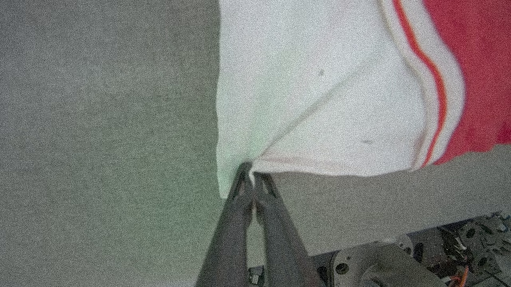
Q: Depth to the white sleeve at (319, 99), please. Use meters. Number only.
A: 0.100
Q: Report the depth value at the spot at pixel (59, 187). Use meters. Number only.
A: 0.114
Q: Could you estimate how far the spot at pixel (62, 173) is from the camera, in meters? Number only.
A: 0.111
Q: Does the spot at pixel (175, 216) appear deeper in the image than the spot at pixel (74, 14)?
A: Yes
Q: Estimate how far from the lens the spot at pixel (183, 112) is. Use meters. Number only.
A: 0.102
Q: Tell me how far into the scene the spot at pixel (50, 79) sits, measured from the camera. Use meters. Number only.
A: 0.093
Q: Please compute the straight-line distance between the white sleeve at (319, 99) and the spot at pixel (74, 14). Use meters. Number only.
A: 0.127
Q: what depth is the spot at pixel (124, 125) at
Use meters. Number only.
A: 0.104
